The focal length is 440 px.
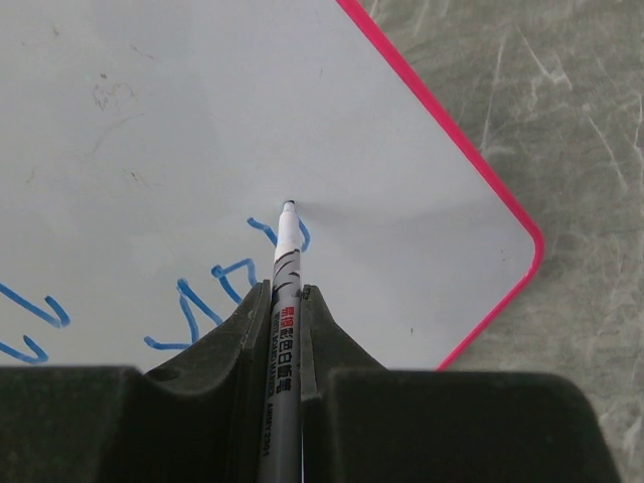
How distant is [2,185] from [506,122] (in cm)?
31.0

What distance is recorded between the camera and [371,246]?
0.211 meters

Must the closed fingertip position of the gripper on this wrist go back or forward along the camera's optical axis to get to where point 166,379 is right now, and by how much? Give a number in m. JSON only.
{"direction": "back", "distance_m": 0.080}

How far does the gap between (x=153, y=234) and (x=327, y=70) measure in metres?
0.094

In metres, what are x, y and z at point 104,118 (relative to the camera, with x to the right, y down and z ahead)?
(-0.075, -0.042, 0.146)

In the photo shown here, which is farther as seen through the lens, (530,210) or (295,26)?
(530,210)

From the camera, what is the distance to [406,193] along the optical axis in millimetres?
204

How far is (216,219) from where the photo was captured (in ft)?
0.583

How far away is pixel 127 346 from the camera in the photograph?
0.615 feet

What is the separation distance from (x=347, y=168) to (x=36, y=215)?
0.121 m

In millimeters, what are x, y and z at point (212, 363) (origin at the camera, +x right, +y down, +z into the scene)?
(-20, 23, 80)

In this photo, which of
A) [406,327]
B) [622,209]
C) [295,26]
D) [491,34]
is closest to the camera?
[295,26]

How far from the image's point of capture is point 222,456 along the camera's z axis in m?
0.061

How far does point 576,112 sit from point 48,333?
344 millimetres

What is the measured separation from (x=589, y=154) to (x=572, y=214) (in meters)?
0.044

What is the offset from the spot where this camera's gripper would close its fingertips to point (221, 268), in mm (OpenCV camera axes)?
(-32, -6, 39)

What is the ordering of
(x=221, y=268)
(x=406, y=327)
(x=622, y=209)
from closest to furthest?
1. (x=221, y=268)
2. (x=406, y=327)
3. (x=622, y=209)

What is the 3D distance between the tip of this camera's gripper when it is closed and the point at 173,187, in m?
0.062

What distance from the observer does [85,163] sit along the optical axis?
0.492 ft

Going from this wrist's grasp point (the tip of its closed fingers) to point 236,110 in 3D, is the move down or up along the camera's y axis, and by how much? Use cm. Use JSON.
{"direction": "up", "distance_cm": 6.7}

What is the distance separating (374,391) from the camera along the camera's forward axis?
0.034 m

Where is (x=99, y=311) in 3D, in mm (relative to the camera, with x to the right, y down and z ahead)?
(-92, 29, 176)

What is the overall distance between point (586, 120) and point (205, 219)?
274 mm

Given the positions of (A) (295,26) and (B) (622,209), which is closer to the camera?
(A) (295,26)

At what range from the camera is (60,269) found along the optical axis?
16.3 cm

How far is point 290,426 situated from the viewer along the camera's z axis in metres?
0.088
